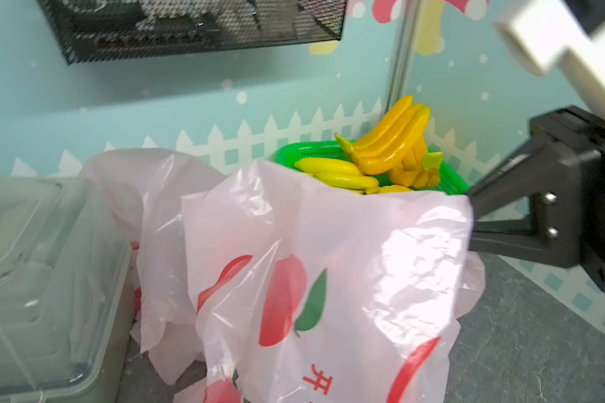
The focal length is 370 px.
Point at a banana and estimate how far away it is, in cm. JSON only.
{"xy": [332, 166], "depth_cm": 76.9}
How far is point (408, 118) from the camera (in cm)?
80.5
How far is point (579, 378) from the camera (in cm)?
57.7
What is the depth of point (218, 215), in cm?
23.4
